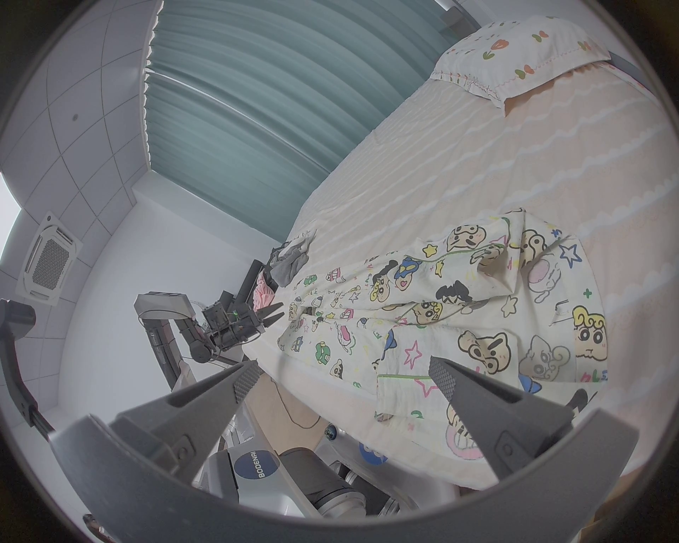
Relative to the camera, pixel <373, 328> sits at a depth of 23.9 centimeters.
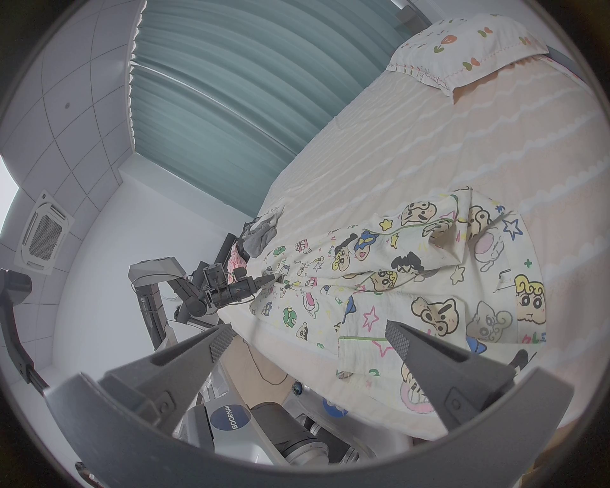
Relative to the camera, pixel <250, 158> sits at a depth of 179.0 centimeters.
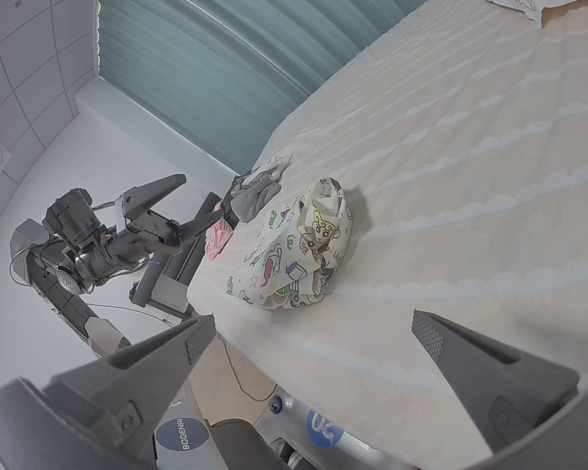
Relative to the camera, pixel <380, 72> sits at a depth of 51.0 centimeters.
